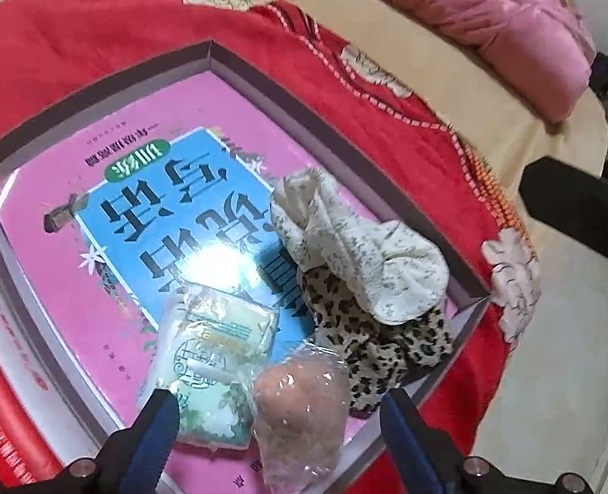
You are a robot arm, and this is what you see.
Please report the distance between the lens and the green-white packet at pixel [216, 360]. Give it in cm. Roughly 16.0 cm from the viewpoint.
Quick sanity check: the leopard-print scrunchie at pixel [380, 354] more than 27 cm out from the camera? no
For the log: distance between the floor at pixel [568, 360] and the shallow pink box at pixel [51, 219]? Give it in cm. Estimated: 128.4 cm.
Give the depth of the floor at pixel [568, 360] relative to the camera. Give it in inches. That's 34.9 in.
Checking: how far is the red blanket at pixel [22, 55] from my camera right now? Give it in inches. The depth is 10.1 in.
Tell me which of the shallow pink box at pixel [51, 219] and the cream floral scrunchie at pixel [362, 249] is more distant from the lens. The shallow pink box is the farther one.
